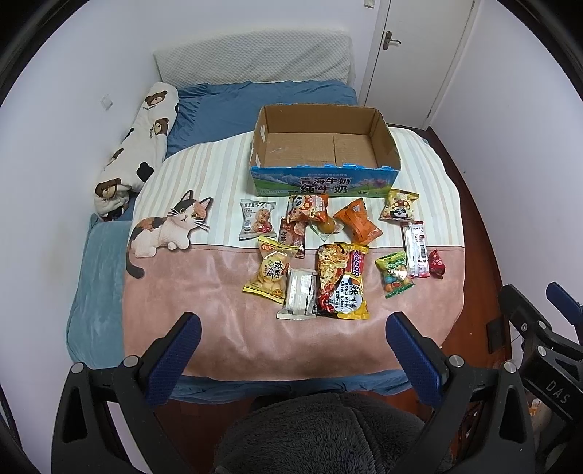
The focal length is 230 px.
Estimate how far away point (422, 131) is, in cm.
154.7
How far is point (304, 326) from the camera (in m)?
0.400
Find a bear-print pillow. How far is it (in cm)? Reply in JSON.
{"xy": [142, 142], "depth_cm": 62.7}
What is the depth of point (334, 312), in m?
0.403
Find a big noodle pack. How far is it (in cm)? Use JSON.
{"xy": [341, 281], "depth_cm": 40.6}
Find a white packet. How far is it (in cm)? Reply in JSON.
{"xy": [300, 298], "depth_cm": 40.9}
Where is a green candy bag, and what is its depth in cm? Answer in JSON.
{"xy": [394, 269], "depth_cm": 41.7}
